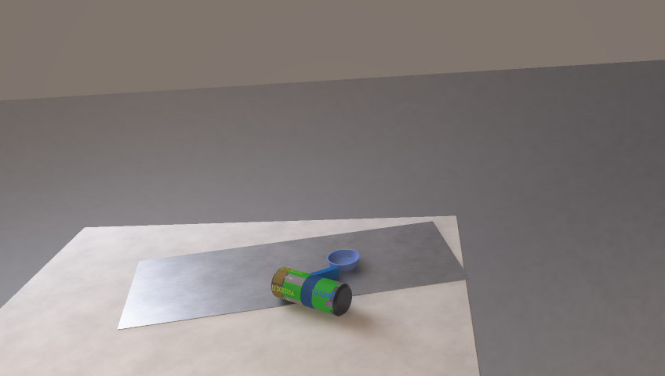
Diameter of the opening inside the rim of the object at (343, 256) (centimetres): 5.5 centimetres
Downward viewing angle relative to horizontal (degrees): 23°
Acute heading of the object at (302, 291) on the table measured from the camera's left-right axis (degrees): 34°
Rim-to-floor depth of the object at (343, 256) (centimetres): 1.3 centimetres
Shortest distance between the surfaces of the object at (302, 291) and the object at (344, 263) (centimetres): 7.7 centimetres
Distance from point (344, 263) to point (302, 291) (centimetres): 16.2 centimetres
